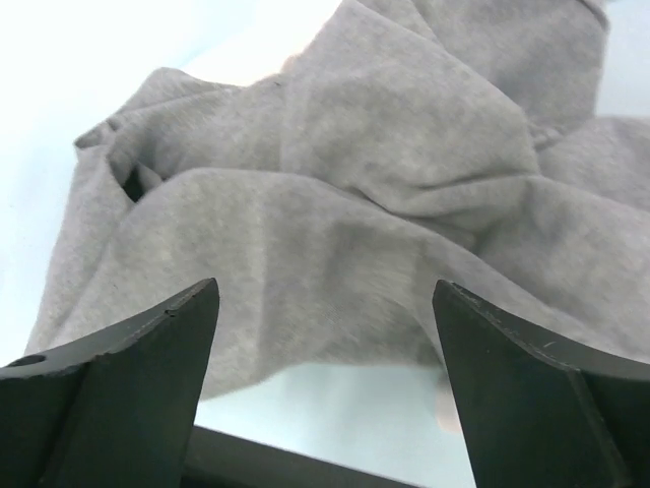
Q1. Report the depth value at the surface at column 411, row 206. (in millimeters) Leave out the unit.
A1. 194

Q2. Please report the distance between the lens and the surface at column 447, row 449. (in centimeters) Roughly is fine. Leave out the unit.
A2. 22

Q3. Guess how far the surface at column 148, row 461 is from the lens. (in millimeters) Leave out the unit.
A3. 95

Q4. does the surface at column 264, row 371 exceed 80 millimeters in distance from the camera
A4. Yes.

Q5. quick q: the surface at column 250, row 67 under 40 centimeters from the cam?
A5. Yes.

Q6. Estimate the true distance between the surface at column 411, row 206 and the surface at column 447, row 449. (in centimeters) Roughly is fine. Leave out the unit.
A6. 14

